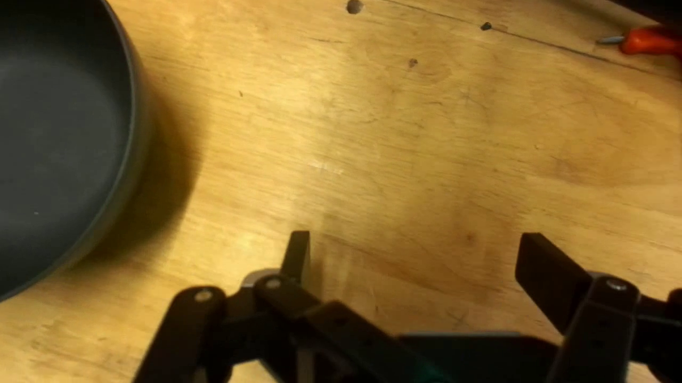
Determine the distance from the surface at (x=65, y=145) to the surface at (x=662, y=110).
336 mm
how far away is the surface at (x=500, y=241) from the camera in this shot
214 mm
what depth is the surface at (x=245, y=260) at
216 mm
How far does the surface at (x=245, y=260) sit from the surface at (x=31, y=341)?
124 mm
